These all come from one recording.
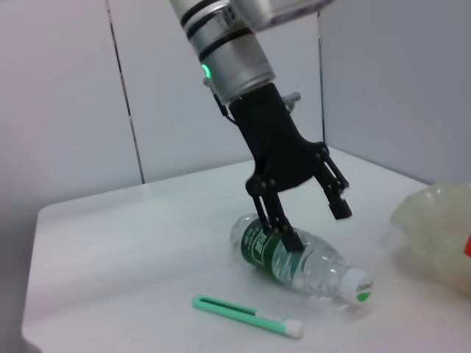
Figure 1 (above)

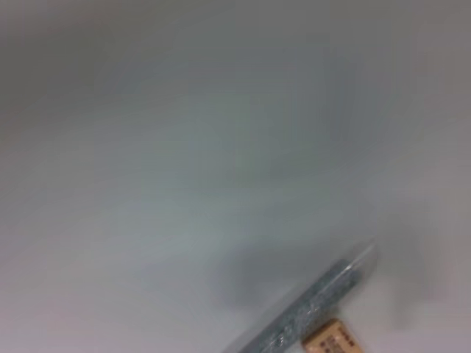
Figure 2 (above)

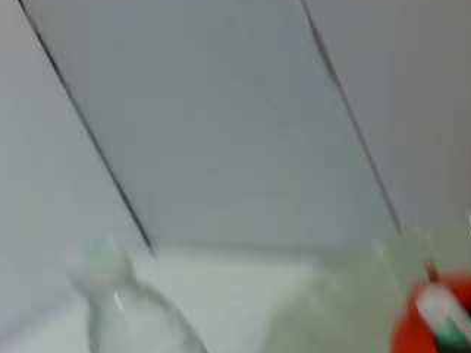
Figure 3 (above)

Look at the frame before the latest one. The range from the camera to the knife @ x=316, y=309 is 21.6 cm.
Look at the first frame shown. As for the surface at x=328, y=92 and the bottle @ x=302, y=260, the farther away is the surface at x=328, y=92.
